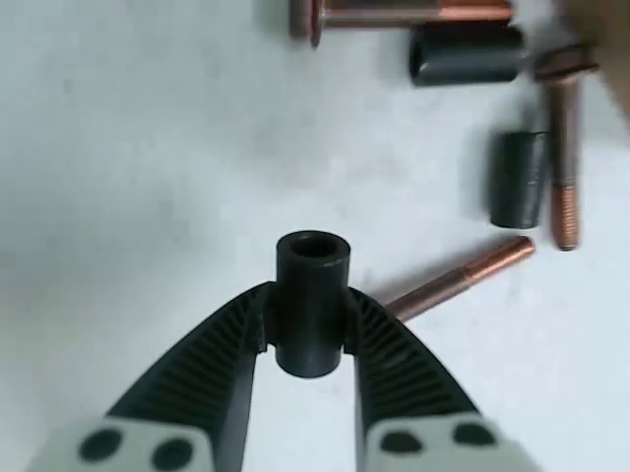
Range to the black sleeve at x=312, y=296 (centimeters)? Approximately 11.9 cm.
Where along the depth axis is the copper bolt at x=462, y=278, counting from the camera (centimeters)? 17.0 cm from the camera.
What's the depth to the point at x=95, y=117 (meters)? 0.156 m from the camera.
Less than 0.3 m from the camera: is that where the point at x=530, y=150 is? Yes
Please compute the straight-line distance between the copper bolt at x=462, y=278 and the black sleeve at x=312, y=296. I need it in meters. Roughly 0.076 m.
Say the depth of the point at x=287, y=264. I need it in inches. Depth: 4.6 in.
